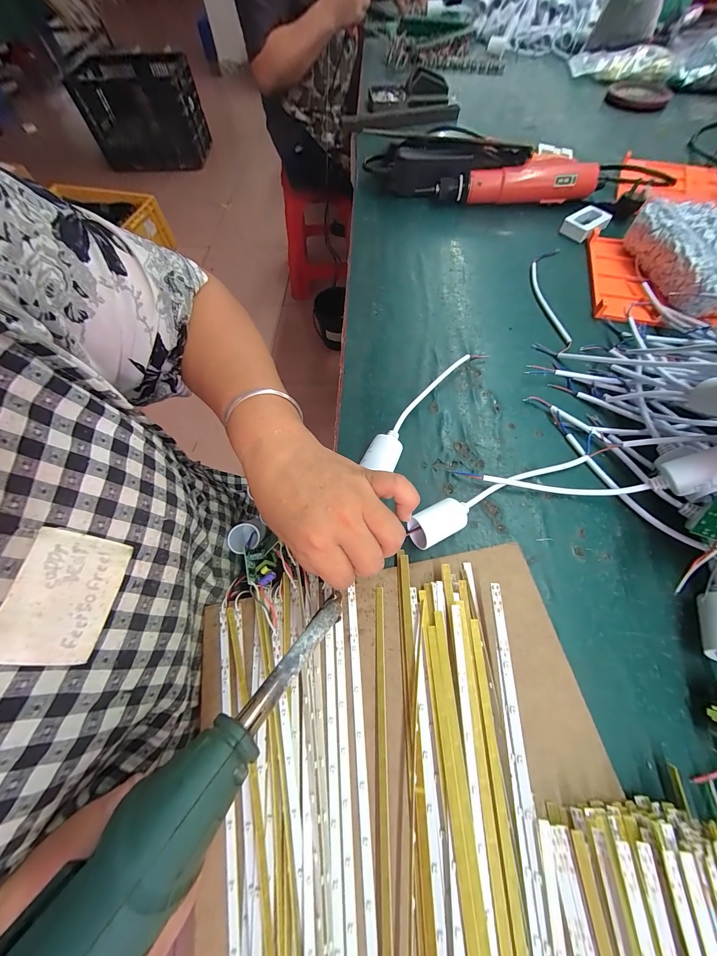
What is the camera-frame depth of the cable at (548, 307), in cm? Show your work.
Opposite edges: (551, 251), (565, 348)
True span across the view ≈ 12.7 cm
Apparent span = √((565 − 551)² + (348 − 251)²) = 98 px
Focal length ≈ 300 px
Distance = focal length × true span ÷ apparent span = 300 × 12.7 ÷ 98 = 38.9 cm
